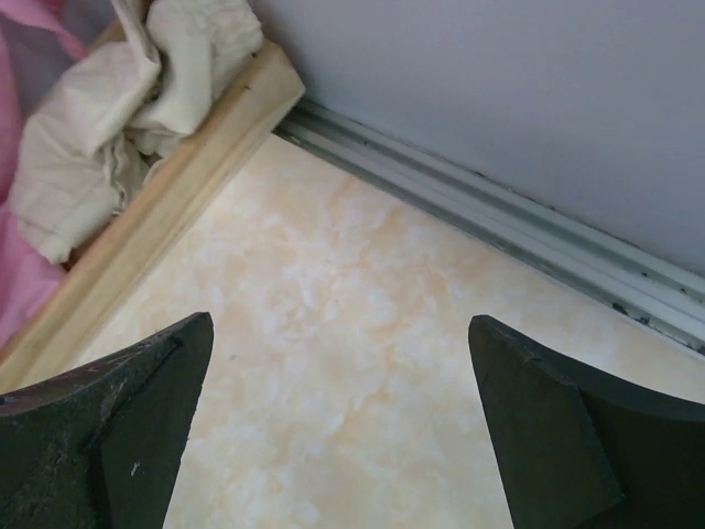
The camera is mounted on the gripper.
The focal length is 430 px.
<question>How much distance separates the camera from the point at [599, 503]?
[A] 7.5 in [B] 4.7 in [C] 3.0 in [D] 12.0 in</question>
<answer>[C] 3.0 in</answer>
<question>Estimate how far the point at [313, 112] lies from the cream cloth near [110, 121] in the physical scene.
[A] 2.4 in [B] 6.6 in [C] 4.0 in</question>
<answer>[B] 6.6 in</answer>
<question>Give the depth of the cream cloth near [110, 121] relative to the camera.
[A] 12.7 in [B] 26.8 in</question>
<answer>[A] 12.7 in</answer>
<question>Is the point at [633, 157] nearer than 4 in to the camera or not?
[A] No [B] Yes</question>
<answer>[A] No</answer>
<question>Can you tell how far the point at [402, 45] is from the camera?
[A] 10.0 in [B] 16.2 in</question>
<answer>[A] 10.0 in</answer>
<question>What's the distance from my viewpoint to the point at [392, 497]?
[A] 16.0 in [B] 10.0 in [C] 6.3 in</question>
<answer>[B] 10.0 in</answer>
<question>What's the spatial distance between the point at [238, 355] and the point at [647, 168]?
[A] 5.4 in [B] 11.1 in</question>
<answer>[B] 11.1 in</answer>
